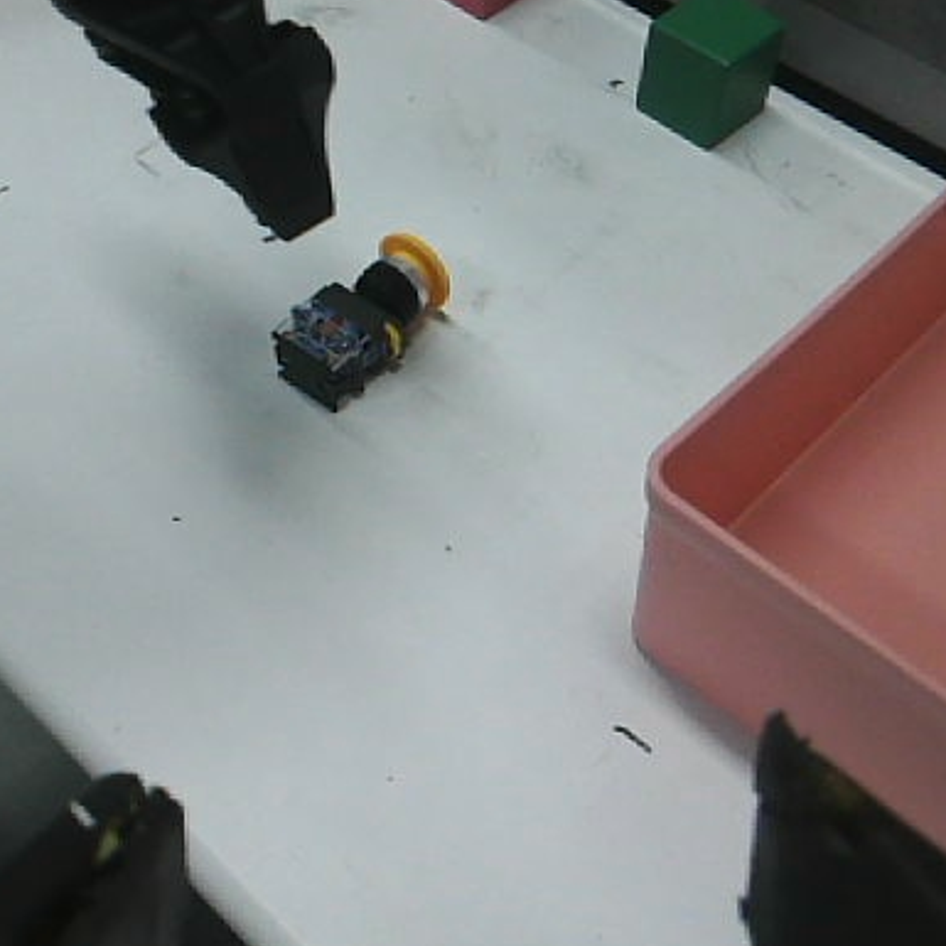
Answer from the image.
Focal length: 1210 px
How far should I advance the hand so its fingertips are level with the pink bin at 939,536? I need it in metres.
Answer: 0.35 m
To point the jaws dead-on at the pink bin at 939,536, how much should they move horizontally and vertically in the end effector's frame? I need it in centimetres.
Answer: 19 cm right and 10 cm down
